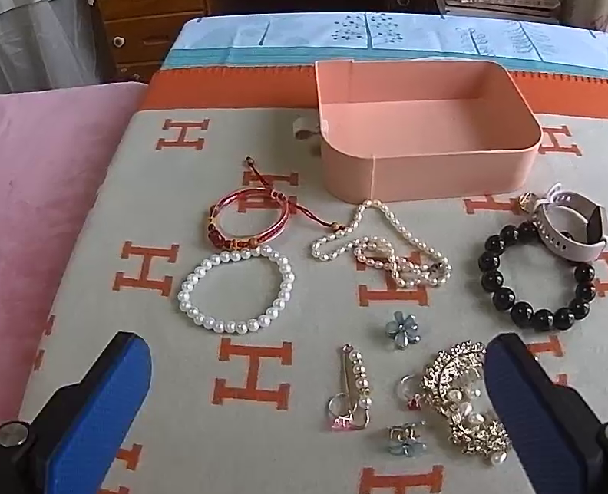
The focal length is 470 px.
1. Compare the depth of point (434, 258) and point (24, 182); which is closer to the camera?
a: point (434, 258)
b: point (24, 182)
a
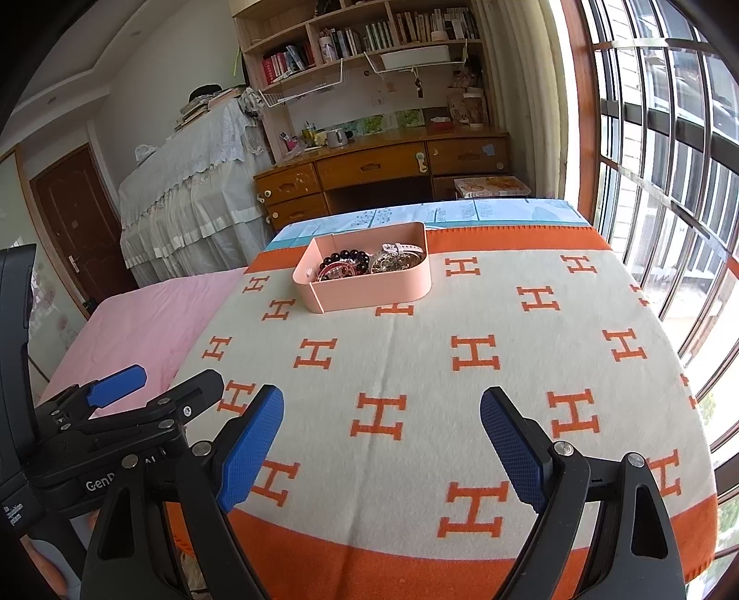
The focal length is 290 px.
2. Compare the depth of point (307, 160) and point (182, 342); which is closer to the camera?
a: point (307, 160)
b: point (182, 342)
b
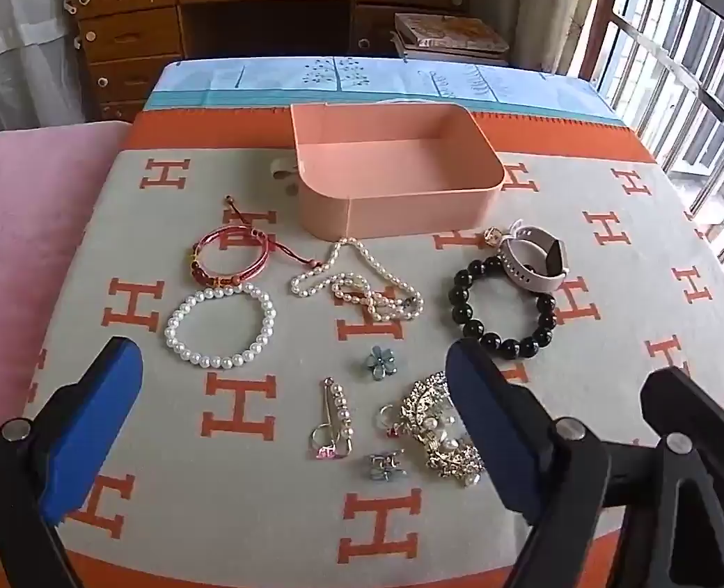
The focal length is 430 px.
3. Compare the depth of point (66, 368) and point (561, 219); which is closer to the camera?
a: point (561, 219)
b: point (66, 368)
b
